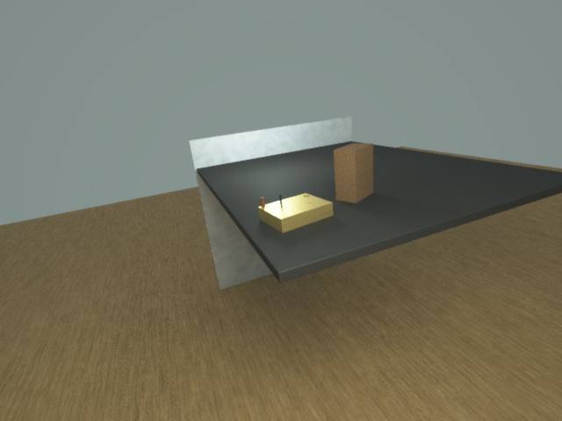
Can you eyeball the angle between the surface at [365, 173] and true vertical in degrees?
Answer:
0
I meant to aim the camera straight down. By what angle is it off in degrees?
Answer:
70
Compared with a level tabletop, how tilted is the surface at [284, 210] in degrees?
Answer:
2
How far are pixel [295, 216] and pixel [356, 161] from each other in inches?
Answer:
11.7
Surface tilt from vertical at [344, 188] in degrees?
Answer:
0
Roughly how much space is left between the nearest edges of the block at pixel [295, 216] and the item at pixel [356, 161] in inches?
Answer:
4.0
